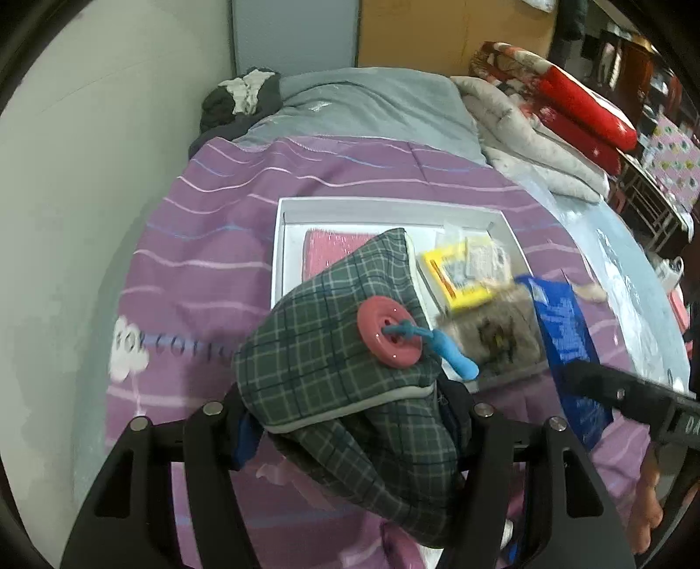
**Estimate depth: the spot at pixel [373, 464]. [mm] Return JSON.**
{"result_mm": 69}

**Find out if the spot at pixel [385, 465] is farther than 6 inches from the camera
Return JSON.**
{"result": false}

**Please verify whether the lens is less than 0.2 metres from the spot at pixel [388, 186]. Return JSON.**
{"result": false}

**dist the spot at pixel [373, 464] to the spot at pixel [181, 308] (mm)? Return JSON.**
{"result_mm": 185}

